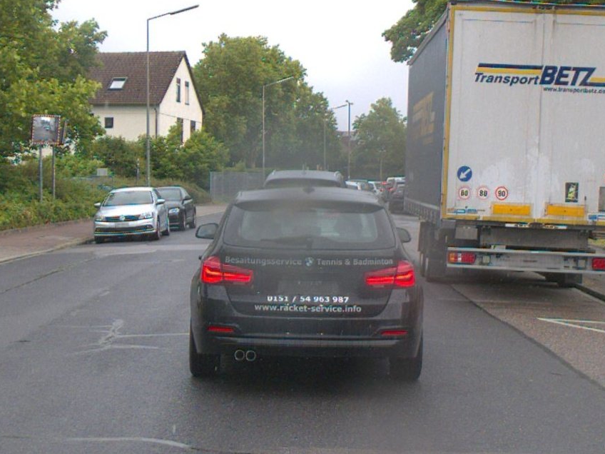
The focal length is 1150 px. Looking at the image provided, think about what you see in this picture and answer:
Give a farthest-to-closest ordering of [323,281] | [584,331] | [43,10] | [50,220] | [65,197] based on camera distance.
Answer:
1. [65,197]
2. [43,10]
3. [50,220]
4. [584,331]
5. [323,281]

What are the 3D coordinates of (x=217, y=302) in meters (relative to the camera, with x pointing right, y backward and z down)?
(-0.59, -7.99, 0.50)

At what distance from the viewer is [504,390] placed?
28.1 feet

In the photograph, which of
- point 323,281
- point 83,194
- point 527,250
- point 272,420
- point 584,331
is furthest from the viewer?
point 83,194

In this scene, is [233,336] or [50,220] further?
[50,220]

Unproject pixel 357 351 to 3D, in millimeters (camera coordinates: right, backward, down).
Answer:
(379, -7964, 816)

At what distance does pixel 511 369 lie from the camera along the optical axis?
9.70 metres

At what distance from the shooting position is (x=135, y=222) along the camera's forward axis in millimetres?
30864

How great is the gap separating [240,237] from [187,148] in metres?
66.4

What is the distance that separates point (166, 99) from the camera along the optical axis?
7890 cm

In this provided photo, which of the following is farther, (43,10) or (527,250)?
(43,10)

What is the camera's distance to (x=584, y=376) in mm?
9525

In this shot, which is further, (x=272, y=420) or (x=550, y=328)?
(x=550, y=328)

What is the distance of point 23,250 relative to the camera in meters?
27.4

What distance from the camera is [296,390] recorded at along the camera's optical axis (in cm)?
825

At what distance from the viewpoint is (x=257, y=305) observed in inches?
317

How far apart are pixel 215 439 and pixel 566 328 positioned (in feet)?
20.0

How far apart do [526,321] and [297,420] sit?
626 centimetres

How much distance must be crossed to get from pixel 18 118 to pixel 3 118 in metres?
1.75

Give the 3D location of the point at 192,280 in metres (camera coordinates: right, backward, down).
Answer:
(-0.77, -8.02, 0.35)

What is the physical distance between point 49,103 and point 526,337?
2862cm

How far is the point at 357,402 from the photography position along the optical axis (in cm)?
795

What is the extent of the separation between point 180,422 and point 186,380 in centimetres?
126
